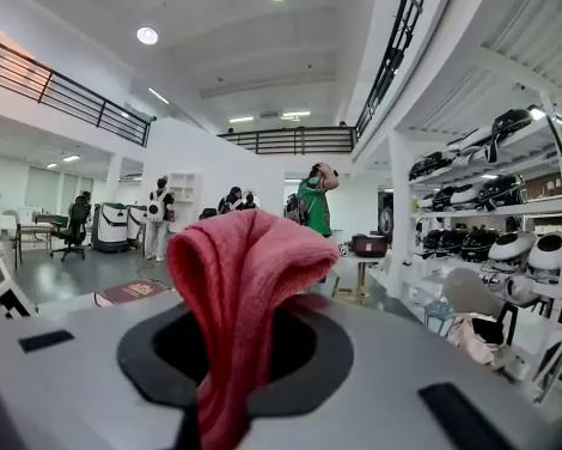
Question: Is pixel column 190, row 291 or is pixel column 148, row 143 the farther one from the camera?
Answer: I think pixel column 148, row 143.

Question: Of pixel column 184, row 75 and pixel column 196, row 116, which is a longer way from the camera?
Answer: That's pixel column 196, row 116.

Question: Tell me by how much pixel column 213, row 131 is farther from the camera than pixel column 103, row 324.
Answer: The gap is 20.3 feet.

